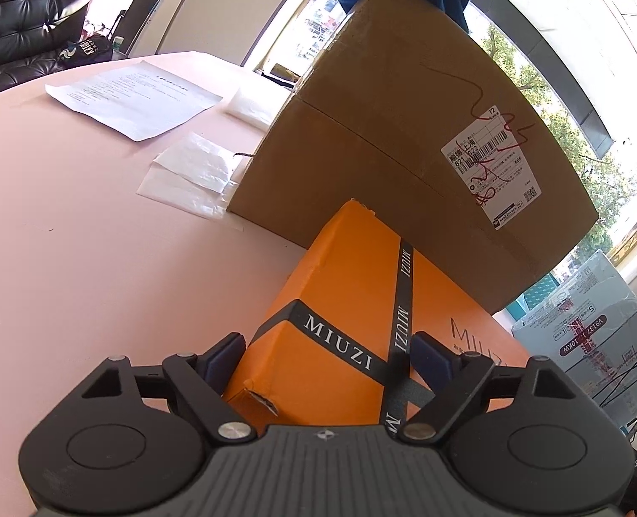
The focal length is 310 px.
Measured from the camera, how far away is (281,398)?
0.101 m

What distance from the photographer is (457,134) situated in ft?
0.874

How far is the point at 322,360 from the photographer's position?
122 mm

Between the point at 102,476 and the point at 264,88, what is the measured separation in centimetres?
89.0

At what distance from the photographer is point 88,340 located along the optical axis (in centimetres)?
15.9

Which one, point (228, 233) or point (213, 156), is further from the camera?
point (213, 156)

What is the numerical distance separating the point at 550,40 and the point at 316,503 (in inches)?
165.00

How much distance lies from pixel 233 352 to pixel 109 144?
1.026 ft

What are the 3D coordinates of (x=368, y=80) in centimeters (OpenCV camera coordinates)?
(4.2, -15.3, 23.9)

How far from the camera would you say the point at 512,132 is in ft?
0.851

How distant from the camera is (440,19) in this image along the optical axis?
0.653ft

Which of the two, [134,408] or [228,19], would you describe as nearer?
[134,408]

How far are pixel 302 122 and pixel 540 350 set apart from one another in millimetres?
622

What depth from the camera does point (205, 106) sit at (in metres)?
0.492

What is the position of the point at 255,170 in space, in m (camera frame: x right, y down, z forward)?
(-0.062, -0.086, 0.296)

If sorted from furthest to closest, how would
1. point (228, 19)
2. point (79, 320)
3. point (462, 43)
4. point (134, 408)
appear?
point (228, 19), point (462, 43), point (79, 320), point (134, 408)

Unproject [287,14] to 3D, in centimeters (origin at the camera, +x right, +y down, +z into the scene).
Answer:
(-17.2, -128.9, 129.0)

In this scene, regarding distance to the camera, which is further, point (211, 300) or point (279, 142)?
point (279, 142)

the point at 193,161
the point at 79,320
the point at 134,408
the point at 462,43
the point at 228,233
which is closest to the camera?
the point at 134,408

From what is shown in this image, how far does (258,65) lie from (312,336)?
1.867 meters

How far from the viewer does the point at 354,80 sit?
0.784ft

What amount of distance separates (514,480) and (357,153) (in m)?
0.281

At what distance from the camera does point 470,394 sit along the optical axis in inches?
2.83
